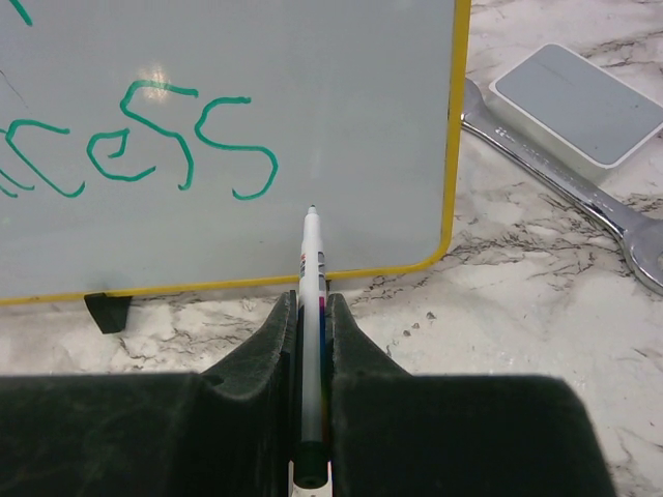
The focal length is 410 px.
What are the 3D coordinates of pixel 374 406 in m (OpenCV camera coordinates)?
(0.003, 0.013, 0.033)

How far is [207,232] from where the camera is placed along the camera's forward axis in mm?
228

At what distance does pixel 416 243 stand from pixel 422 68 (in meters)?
0.096

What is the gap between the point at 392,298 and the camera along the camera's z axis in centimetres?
26.4

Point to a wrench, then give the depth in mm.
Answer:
(565, 181), 274 mm

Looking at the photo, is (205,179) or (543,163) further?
(543,163)

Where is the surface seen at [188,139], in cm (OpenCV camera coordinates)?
(-6.8, -5.2, 18.8)

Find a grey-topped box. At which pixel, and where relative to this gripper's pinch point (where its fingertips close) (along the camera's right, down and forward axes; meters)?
[575, 104], offset (0.173, -0.122, 0.130)

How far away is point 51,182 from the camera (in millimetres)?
208

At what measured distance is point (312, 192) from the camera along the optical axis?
20.6cm

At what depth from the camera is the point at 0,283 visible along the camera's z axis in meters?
0.260

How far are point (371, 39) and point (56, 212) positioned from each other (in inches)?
7.49

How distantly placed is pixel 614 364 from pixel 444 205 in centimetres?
13.9

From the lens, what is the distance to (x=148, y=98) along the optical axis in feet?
0.573

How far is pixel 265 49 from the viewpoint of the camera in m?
0.159

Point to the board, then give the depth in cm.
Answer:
(352, 104), 17.3 cm

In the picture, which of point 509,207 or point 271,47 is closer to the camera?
point 271,47

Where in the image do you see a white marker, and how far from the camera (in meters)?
(312,254), 0.166 meters

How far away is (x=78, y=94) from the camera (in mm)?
174

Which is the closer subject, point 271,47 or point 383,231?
point 271,47

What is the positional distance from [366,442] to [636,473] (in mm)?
256
